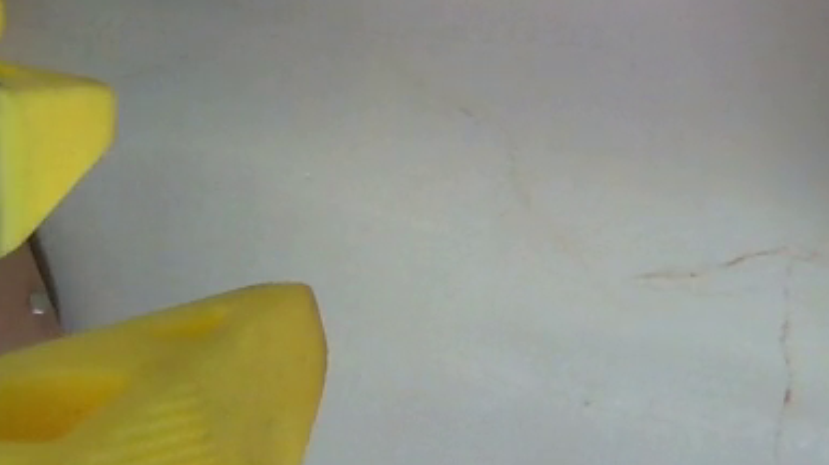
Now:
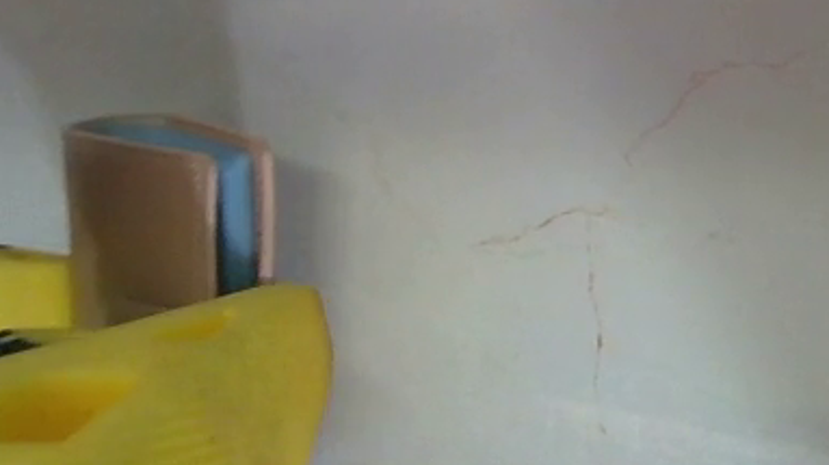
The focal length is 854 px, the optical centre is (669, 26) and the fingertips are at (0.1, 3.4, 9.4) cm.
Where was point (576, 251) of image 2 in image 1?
[770, 296]
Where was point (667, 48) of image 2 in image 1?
out of view
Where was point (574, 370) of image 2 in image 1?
[751, 422]
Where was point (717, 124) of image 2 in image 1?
out of view
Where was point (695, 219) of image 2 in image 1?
out of view
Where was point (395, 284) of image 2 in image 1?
[525, 307]
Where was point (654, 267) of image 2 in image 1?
out of view
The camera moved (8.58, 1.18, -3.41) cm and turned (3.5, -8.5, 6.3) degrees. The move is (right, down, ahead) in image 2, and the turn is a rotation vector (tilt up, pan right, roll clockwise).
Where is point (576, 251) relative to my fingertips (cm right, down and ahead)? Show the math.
Match in image 1: (770, 296)
Lens distortion: small
Corrected for the turn = (770, 296) rotated by (-3.5, 8.5, -6.3) degrees = (939, 344)
Parallax in x = 939 - 576 = 363 px
Pixels from centre = 939 - 669 = 270 px
Depth = (focal length * move right - pixels from centre * move ahead) / parallax = (854 * 8.58 - 270 * (-3.41)) / 363 = (7327.32 - (-920.7)) / 363 = 8248.02 / 363 = 22.7 cm
Right of the camera = (x - centre x) * depth / focal length = (576 - 669) * 22.7 / 854 = -2.5 cm
Down from the camera = (y - centre y) * depth / focal length = (251 - 26) * 22.7 / 854 = 6.0 cm
From the fingertips = (right, down, depth) - fingertips = (-2.5, 6.0, 22.7) - (0.1, 3.4, 9.4) = (-2.6, 2.6, 13.3) cm
If I closed now, would that point be between the fingertips? no
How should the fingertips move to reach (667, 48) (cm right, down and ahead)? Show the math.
Match in image 1: out of view, so can't triangulate
Estimated depth ~ 21.6 cm
Right of the camera = (x - centre x) * depth / focal length = (667 - 669) * 21.6 / 854 = -0.1 cm
Down from the camera = (y - centre y) * depth / focal length = (48 - 26) * 21.6 / 854 = 0.6 cm
From the fingertips = (right, down, depth) - fingertips = (-0.1, 0.6, 21.6) - (0.1, 3.4, 9.4) = (-0.2, -2.8, 12.2) cm
If I closed now, would that point be between the fingertips? no
